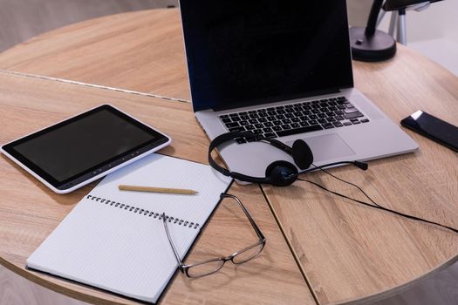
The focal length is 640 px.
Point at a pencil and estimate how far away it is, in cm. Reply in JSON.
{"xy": [157, 189], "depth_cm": 92.6}
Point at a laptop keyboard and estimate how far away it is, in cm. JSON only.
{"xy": [294, 118], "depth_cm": 107.7}
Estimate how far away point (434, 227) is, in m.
0.882
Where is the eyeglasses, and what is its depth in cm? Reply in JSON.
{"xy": [220, 260], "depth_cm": 83.1}
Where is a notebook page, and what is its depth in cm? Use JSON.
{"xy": [167, 178], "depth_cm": 95.4}
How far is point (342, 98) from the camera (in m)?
1.138
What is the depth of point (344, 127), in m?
1.057
